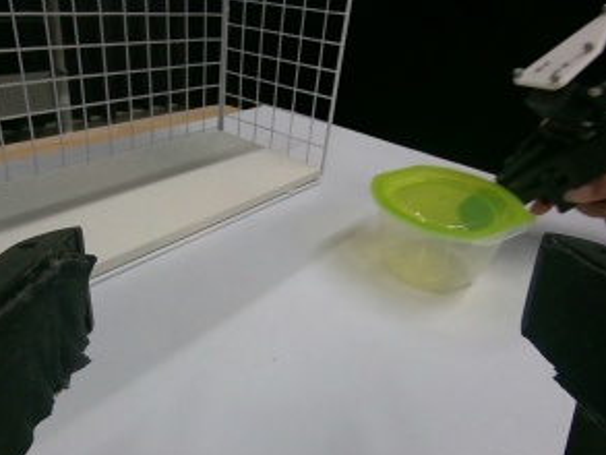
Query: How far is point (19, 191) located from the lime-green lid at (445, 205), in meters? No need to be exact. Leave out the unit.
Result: 0.34
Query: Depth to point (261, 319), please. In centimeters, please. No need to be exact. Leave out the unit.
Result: 28
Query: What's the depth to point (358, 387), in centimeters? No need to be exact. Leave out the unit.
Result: 25
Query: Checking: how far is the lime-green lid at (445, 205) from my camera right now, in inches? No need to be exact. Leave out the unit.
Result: 14
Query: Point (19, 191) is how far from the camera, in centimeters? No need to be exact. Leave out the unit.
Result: 35
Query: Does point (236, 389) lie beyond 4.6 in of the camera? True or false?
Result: true
